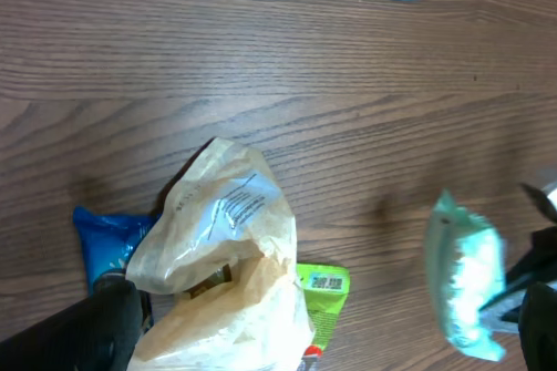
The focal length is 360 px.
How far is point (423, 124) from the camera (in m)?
0.377
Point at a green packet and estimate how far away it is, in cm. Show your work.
Location: (325, 278)
Edges: (323, 265), (323, 351)
Size in pixels = 351 - 265 = 86 px
Actual size ≈ 8.2 cm
Distance from the camera = focal length × actual size / size in pixels = 360 × 8.2 / 86 = 34.3 cm
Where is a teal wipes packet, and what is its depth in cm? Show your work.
Location: (462, 240)
Edges: (426, 277), (503, 274)
Size in pixels = √((503 - 426)² + (277 - 274)²) = 77 px
Actual size ≈ 5.7 cm
Distance from the camera = focal length × actual size / size in pixels = 360 × 5.7 / 77 = 26.6 cm
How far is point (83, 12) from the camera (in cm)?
25.8
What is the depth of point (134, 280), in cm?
25.1
